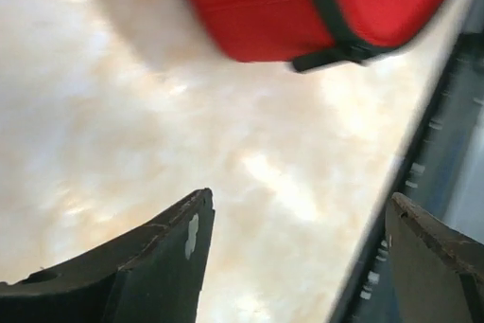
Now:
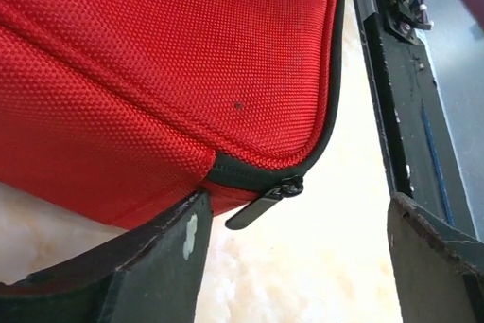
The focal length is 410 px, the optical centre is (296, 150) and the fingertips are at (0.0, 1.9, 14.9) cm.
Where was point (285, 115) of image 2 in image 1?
[387, 5]
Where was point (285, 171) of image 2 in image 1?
[363, 43]
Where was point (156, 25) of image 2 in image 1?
out of view
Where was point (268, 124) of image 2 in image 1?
[373, 0]
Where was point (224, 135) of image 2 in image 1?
out of view
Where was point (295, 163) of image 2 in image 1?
[371, 44]
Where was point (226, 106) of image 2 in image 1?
out of view
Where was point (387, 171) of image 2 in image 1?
[397, 156]
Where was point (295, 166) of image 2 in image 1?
[370, 46]
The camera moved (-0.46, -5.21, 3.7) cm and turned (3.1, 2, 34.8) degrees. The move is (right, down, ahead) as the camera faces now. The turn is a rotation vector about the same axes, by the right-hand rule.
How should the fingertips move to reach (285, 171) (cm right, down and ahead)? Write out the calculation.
Match in image 1: (363, 43)
Lens distortion: small
Without the rotation = (363, 43) rotated by (-3.1, -2, -34.8) degrees = (283, 51)
Disparity in y = 51 - 171 = -120 px
Pixels from centre = 51 - 150 = -99 px
Depth = (focal length * move down - pixels from centre * move ahead) / disparity = (410 * (-5.21) - (-99) * 3.7) / (-120) = (-2136.1 - (-366.3)) / (-120) = -1769.8 / (-120) = 14.7 cm
Right of the camera = (x - centre x) * depth / focal length = (285 - 296) * 14.7 / 410 = -0.4 cm
Down from the camera = (y - centre y) * depth / focal length = (171 - 150) * 14.7 / 410 = 0.8 cm
Offset = (right, down, depth) - fingertips = (-0.4, 0.8, 14.7) - (0.0, 1.9, 14.9) = (-0.4, -1.1, -0.2) cm
Between the fingers? maybe
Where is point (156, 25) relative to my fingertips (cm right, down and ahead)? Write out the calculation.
Match in image 1: out of view, so can't triangulate
Depth ≈ 13.5 cm
Right of the camera = (x - centre x) * depth / focal length = (156 - 296) * 13.5 / 410 = -4.6 cm
Down from the camera = (y - centre y) * depth / focal length = (25 - 150) * 13.5 / 410 = -4.1 cm
Offset = (right, down, depth) - fingertips = (-4.6, -4.1, 13.5) - (0.0, 1.9, 14.9) = (-4.6, -6.0, -1.4) cm
Between the fingers? no
